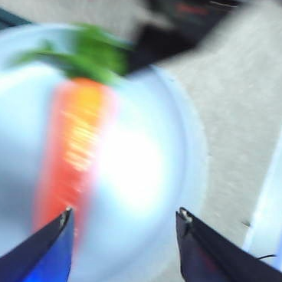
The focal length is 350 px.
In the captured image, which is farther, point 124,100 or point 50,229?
point 124,100

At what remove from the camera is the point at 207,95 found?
0.37m

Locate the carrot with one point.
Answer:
[76,150]

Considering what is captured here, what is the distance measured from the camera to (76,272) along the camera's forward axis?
0.885 ft

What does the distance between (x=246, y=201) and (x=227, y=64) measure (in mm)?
150

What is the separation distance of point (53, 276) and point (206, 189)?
0.802ft

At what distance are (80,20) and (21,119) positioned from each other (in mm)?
150

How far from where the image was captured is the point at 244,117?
36.5 cm

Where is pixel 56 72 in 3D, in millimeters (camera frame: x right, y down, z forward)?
(-76, -62, 312)

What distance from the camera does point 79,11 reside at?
384 mm

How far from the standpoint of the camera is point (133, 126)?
305mm

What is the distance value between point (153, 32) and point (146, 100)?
0.252 ft

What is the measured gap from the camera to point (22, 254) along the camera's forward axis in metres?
0.09

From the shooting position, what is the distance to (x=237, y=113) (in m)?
0.36

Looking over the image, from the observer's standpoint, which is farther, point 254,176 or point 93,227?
point 254,176

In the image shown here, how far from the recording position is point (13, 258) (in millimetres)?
90

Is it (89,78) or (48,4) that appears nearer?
(89,78)

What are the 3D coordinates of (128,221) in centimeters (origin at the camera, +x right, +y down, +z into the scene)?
(-1.0, 6.8, 28.9)
